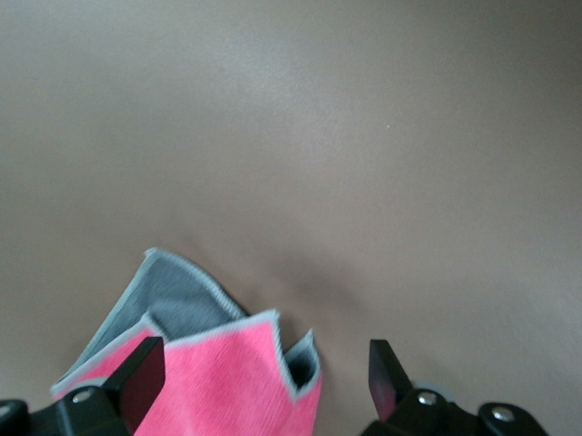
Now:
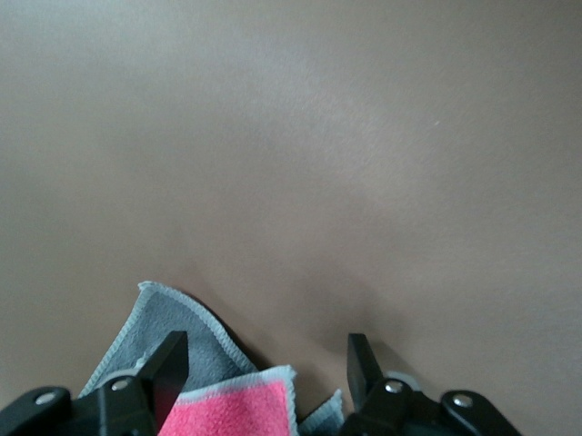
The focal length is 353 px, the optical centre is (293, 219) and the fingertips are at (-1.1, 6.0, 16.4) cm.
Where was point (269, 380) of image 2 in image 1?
[258, 322]
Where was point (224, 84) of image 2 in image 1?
[216, 84]
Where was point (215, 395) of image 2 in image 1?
[213, 337]
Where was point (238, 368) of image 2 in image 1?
[231, 317]
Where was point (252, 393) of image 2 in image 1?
[244, 333]
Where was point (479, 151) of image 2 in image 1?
[418, 149]
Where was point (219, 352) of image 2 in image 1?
[215, 305]
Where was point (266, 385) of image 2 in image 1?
[256, 326]
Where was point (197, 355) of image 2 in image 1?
[196, 309]
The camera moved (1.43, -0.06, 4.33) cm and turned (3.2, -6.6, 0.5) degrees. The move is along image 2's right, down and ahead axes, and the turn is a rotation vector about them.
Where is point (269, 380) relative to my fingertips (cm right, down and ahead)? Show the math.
In image 1: (258, 322)
Lens distortion: small
Without the rotation = (258, 322) rotated by (-3.2, 6.6, -0.5) degrees = (300, 343)
Parallax in y = 343 - 380 = -37 px
Pixels from centre = 343 - 219 = 124 px
Depth = (focal length × move down - pixels from centre × move ahead) / parallax = (353 × (-0.06) - 124 × 4.33) / (-37) = (-21.18 - 536.92) / (-37) = -558.1 / (-37) = 15.1 cm
Right of the camera = (x - centre x) × depth / focal length = (269 - 293) × 15.1 / 353 = -1.0 cm
Down from the camera = (y - centre y) × depth / focal length = (380 - 219) × 15.1 / 353 = 6.9 cm
From the fingertips = (right, down, depth) - fingertips = (-1.0, 6.9, 15.1) - (-1.1, 6.0, 16.4) = (0.1, 0.9, -1.3) cm
Between the fingers? yes
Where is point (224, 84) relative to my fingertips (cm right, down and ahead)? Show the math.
In image 1: (216, 84)
Lens distortion: small
Without the rotation = (216, 84) rotated by (-3.2, 6.6, -0.5) degrees = (258, 109)
Parallax in x = 258 - 224 = 34 px
Pixels from centre = 258 - 293 = -35 px
Depth = (focal length × move right - pixels from centre × move ahead) / parallax = (353 × 1.43 - (-35) × 4.33) / 34 = (504.79 - (-151.55)) / 34 = 656.34 / 34 = 19.3 cm
Right of the camera = (x - centre x) × depth / focal length = (224 - 293) × 19.3 / 353 = -3.8 cm
Down from the camera = (y - centre y) × depth / focal length = (84 - 219) × 19.3 / 353 = -7.4 cm
From the fingertips = (right, down, depth) - fingertips = (-3.8, -7.4, 19.3) - (-1.1, 6.0, 16.4) = (-2.7, -13.4, 2.9) cm
Between the fingers? no
